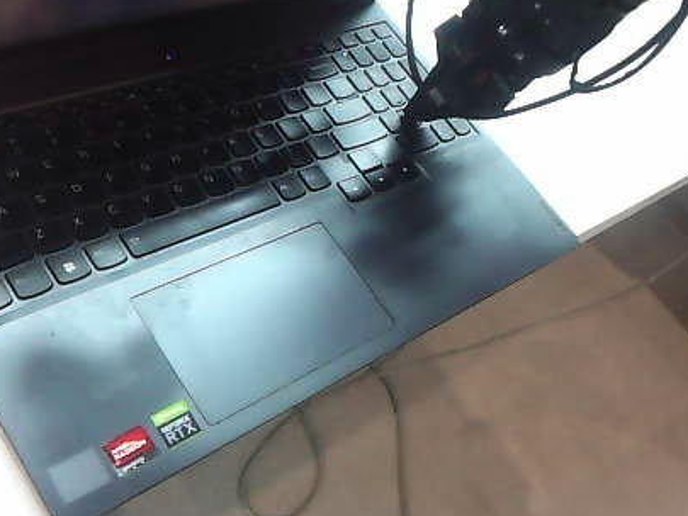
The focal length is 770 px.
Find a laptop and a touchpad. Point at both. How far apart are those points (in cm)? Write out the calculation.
Laptop: pixel (114, 99), depth ≈ 43.7 cm
Touchpad: pixel (247, 325), depth ≈ 39.0 cm
Difference across the image ≈ 14.9 cm
Depth difference = 43.7 − 39.0 = 4.7 cm
Total distance = √(difference across the image² + depth difference²) = √(14.9² + 4.7²) = 15.6 cm
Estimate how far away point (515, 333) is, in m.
1.46
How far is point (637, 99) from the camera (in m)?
0.65
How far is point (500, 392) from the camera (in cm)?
137.1
